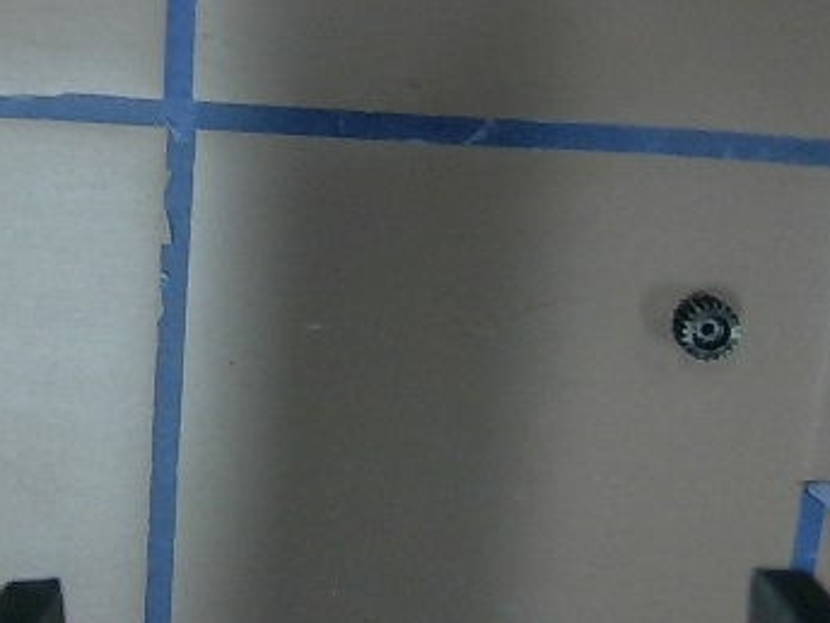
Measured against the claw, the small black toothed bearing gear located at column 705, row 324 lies right.
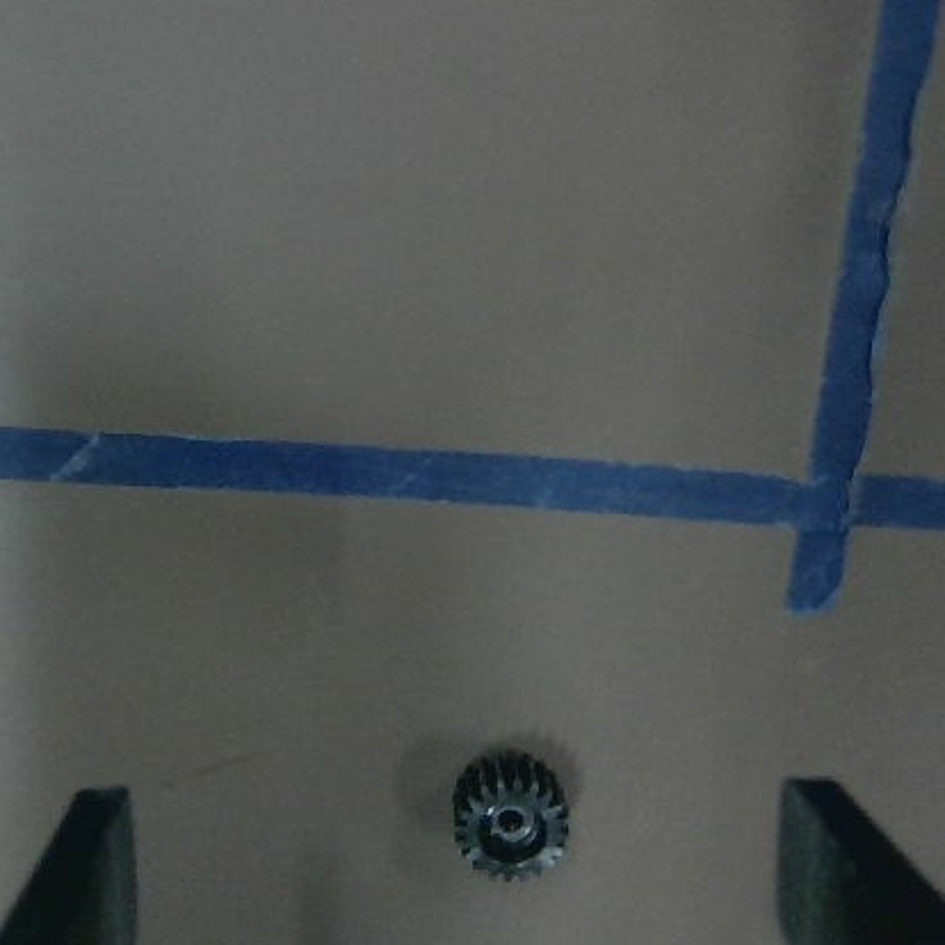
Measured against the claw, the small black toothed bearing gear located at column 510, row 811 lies right.
